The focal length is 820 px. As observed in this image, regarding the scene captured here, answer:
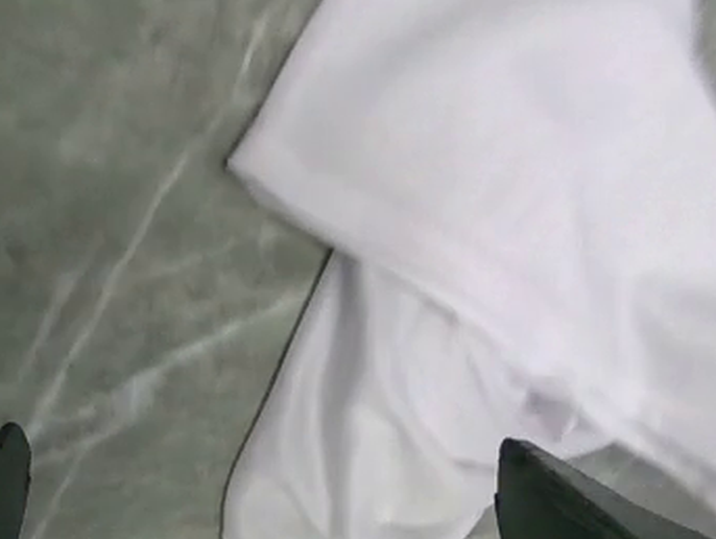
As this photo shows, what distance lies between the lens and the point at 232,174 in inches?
10.20

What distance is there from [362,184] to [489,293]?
6.4 centimetres

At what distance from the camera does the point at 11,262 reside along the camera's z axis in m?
0.21

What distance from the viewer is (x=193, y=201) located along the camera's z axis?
250 mm

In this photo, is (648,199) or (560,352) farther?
(648,199)

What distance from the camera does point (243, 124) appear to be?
0.26 meters

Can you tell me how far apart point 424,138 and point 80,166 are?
0.386 feet

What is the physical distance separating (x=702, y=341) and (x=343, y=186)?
0.22 meters

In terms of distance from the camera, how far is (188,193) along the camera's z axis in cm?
24.8

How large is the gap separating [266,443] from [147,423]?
0.05 m

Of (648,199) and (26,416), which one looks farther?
(648,199)

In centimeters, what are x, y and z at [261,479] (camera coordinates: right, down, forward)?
(-3.5, 7.7, 29.3)

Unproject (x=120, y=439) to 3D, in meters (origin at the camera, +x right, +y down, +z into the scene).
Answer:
(-0.075, 0.054, 0.250)

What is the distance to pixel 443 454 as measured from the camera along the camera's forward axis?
0.31 m

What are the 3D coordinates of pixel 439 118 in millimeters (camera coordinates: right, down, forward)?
(27, -51, 289)

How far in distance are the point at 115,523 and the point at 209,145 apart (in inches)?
4.92

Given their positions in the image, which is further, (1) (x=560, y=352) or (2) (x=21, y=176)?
(1) (x=560, y=352)

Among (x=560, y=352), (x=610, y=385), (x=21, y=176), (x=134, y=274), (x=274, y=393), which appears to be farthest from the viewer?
(x=610, y=385)

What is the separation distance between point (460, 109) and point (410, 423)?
0.369 ft

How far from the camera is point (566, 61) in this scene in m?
0.31

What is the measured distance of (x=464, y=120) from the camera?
11.51 inches

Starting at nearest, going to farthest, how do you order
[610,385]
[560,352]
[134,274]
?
1. [134,274]
2. [560,352]
3. [610,385]

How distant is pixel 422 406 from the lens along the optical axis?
300 mm
